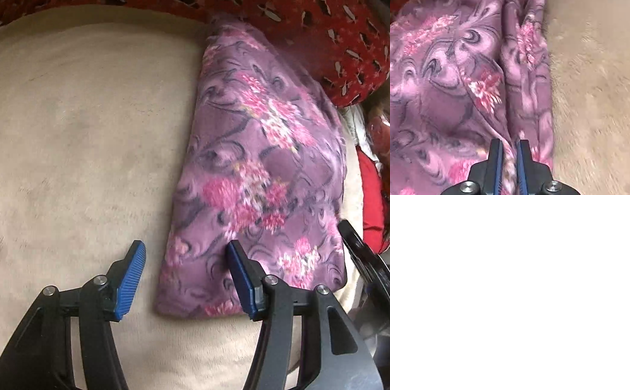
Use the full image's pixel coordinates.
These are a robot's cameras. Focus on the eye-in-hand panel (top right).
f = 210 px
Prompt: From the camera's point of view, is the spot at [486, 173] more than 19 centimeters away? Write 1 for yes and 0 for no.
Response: 0

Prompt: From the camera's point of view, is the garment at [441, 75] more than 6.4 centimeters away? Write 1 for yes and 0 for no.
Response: 1

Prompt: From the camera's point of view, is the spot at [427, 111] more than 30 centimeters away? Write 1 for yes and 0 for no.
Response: 0

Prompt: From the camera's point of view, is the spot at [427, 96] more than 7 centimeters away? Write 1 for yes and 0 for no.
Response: 1

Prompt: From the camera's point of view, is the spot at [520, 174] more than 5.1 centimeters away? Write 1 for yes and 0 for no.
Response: 1

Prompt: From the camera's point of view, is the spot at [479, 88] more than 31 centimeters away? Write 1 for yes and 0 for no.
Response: 0

